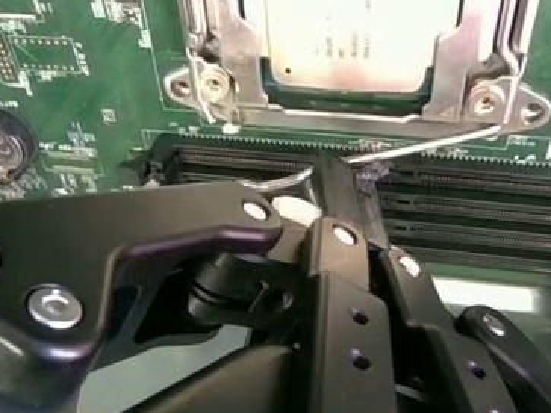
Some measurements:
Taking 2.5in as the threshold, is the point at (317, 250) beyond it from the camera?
Yes
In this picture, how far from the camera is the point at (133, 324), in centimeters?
9.9
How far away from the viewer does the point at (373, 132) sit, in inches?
6.4
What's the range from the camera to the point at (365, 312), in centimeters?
9.4
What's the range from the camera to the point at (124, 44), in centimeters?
16.6
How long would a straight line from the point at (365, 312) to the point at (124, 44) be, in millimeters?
109
